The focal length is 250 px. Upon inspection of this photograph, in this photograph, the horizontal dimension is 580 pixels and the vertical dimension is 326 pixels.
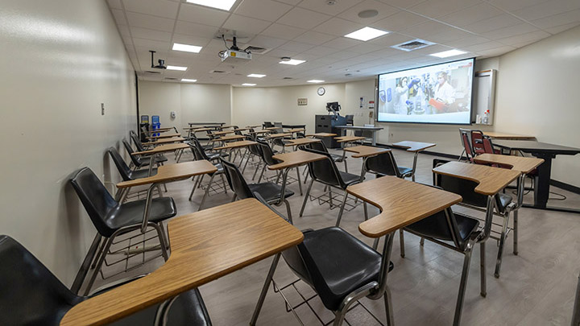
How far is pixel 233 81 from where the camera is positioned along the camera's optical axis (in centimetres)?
1100

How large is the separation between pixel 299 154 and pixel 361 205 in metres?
1.19

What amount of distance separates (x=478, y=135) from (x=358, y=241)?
432cm

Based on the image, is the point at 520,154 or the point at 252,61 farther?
the point at 252,61

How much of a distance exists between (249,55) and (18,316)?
476 centimetres

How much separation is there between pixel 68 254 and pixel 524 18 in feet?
19.8

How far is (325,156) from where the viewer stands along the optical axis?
268 cm

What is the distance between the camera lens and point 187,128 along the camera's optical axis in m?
11.0

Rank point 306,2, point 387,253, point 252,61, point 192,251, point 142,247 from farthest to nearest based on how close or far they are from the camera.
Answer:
point 252,61, point 306,2, point 142,247, point 387,253, point 192,251

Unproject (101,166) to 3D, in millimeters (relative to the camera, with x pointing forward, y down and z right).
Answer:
(2787, 35, -2058)

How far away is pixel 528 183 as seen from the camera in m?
4.51

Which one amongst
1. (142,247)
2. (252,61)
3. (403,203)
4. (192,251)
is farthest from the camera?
(252,61)

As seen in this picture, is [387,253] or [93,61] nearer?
[387,253]

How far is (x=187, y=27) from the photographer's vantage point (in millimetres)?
4227

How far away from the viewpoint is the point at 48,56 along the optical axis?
149 centimetres

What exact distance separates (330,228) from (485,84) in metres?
6.90

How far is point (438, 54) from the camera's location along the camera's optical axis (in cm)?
598

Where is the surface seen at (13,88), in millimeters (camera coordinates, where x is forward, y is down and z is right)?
(1105, -322, -1201)

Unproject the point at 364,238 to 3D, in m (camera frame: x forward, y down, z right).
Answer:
(2.49, 0.74, 0.73)

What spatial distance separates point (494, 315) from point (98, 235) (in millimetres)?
3290

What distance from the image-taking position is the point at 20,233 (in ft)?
3.65

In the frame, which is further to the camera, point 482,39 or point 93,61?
point 482,39

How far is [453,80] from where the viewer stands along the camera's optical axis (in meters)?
6.64
